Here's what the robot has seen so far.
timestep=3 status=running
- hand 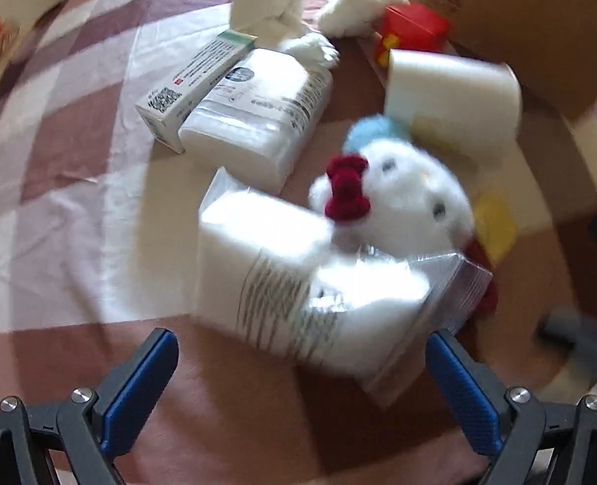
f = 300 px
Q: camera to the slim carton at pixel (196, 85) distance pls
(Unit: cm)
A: 15.6 cm
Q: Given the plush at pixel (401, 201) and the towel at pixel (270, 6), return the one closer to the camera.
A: the plush
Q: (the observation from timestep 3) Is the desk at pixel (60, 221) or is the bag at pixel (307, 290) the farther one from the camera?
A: the desk
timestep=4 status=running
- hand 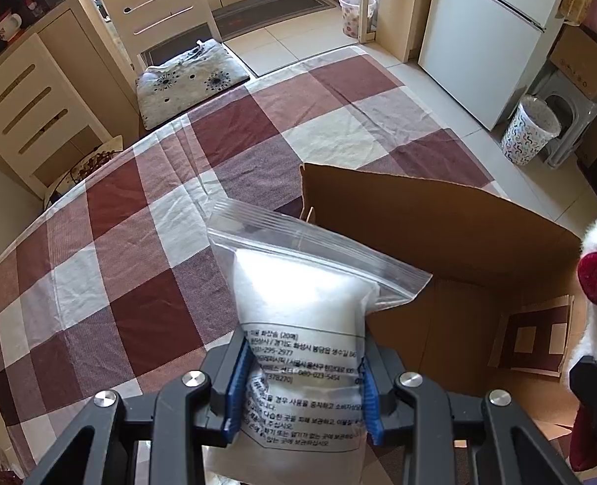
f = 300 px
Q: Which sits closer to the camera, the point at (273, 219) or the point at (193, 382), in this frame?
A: the point at (193, 382)
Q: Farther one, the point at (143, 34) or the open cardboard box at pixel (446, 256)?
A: the point at (143, 34)
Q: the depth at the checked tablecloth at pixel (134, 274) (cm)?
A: 34.9 cm
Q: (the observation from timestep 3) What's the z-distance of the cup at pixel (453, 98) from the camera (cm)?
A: 13.8 cm
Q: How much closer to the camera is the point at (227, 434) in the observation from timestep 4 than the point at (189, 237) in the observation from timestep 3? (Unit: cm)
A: 10.4 cm
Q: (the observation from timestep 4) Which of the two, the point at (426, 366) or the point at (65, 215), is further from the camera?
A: the point at (65, 215)
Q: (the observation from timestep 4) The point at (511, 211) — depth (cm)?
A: 17.5 cm
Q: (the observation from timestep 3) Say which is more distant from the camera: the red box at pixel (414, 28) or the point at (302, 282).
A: the red box at pixel (414, 28)
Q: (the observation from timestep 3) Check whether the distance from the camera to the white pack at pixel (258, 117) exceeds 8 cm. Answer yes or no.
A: yes
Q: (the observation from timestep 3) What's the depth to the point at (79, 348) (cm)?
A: 14.7 cm
